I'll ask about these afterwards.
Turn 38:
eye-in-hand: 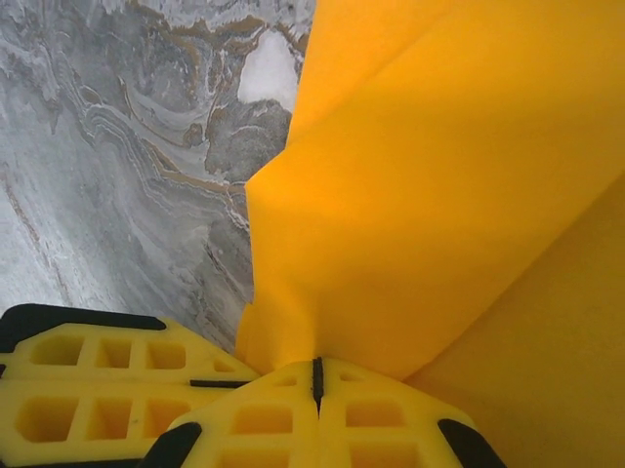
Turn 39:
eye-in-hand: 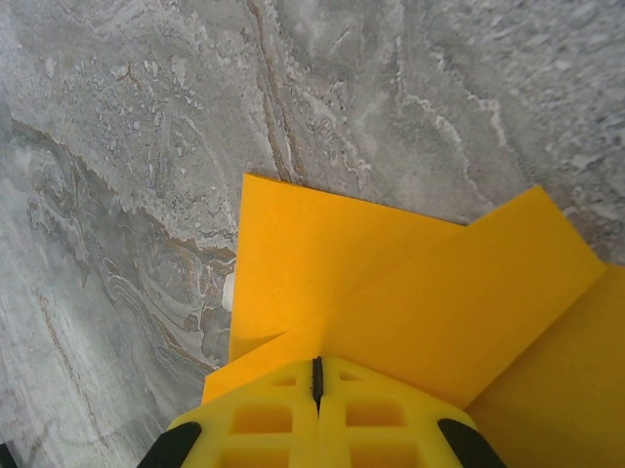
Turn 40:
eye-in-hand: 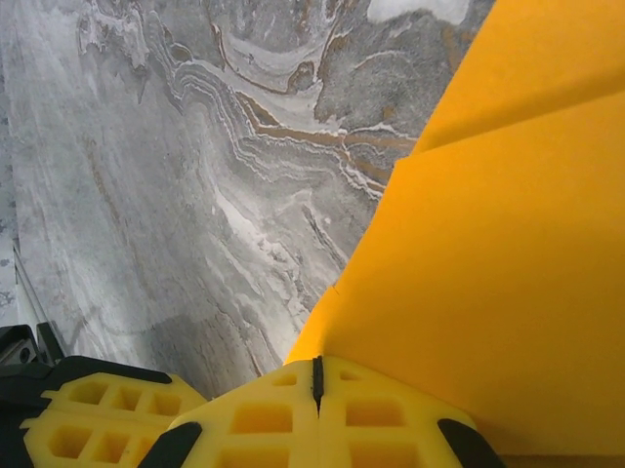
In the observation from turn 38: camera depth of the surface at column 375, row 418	0.072 m
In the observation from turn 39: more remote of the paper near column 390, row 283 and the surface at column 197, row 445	the paper near column 390, row 283
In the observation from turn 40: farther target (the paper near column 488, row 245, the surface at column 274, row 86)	the surface at column 274, row 86
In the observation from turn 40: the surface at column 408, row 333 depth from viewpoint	0.076 m
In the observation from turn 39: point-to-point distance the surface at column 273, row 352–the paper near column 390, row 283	0.043 m
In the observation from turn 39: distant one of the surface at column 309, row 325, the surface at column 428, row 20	the surface at column 309, row 325
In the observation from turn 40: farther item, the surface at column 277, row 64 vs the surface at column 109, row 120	the surface at column 109, row 120
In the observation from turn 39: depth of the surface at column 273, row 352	0.105 m
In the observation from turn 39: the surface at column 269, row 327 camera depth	0.106 m
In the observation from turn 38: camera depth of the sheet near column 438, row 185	0.070 m
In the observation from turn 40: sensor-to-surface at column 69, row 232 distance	0.290 m
